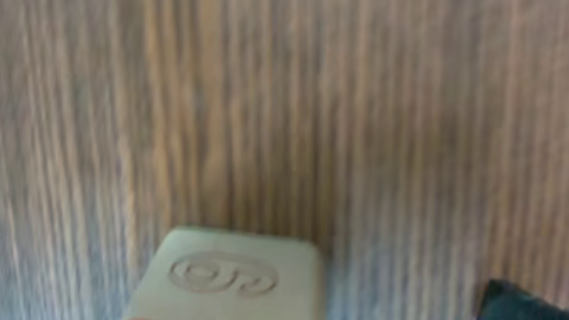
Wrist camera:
Estimate depth: the tower at x=219, y=285. Use a full sentence. -> The distance from the camera to the tower at x=219, y=285 comes out to 9.1 centimetres.
How far away does point x=31, y=117 sit from the point where this was shot? Use a full sentence. -> Point x=31, y=117 lies at roughly 10.2 centimetres from the camera.
Estimate depth: point x=315, y=155. Use a full sentence. -> Relative to the camera, point x=315, y=155 sits at a depth of 10.1 centimetres.
Compute the depth of point x=159, y=297 in camera coordinates. Use a full sentence. -> The scene depth at point x=159, y=297 is 8.8 centimetres.
Using depth, how far is point x=556, y=93 from the tower at x=219, y=285? Use a full sentence. -> In the real scene, point x=556, y=93 and the tower at x=219, y=285 are separated by 6.4 centimetres, point to point.
What's the depth of point x=54, y=54 in this frame? Use a full sentence. -> The range from the camera to point x=54, y=54 is 9.7 centimetres.
I'd like the distance from the camera to point x=556, y=93. Use a full sentence. -> Seen from the camera, point x=556, y=93 lies at a depth of 9.5 centimetres.
How distant is point x=31, y=117 from point x=564, y=290? Use a full sentence. -> From point x=564, y=290 to point x=31, y=117 it is 10.4 centimetres.
